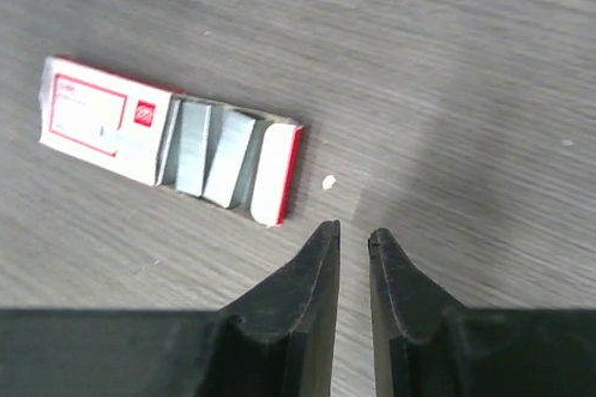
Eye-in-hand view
<question>After going 2.7 cm forward, am I still short of the small red-and-white cardboard box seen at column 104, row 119? Format: JSON</question>
<answer>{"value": true}</answer>
<question>With respect to the gripper, is the small red-and-white cardboard box located on the left or on the right? Format: JSON</question>
<answer>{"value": "left"}</answer>
